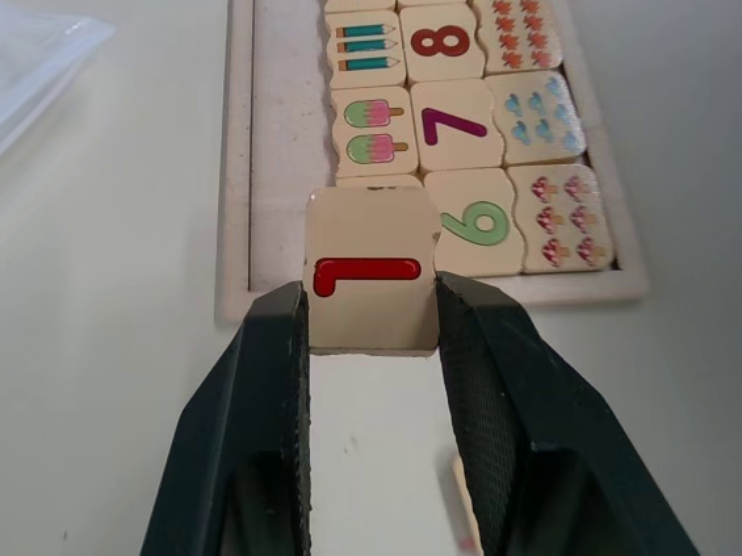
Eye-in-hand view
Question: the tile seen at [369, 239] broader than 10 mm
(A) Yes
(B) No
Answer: A

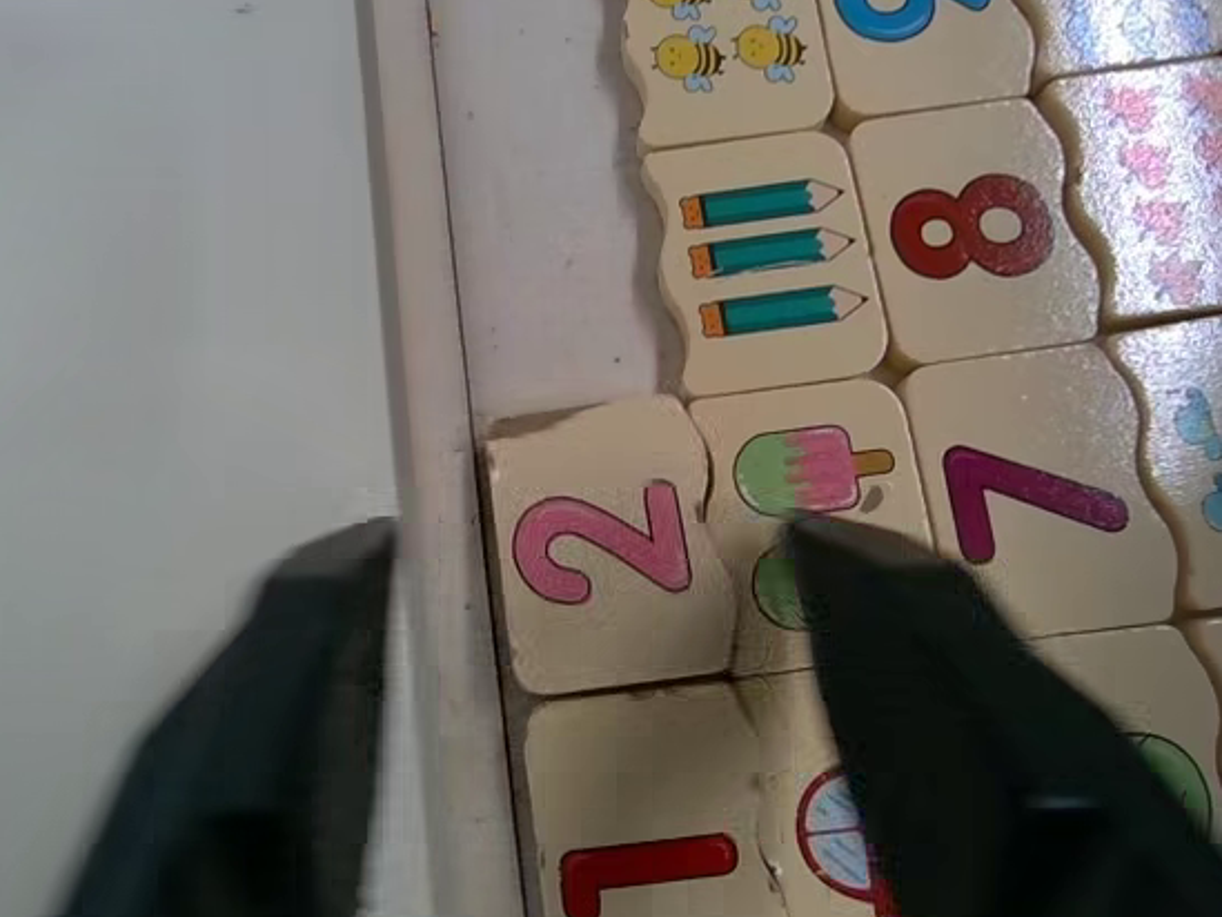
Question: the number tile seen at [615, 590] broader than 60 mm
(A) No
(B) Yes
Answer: A

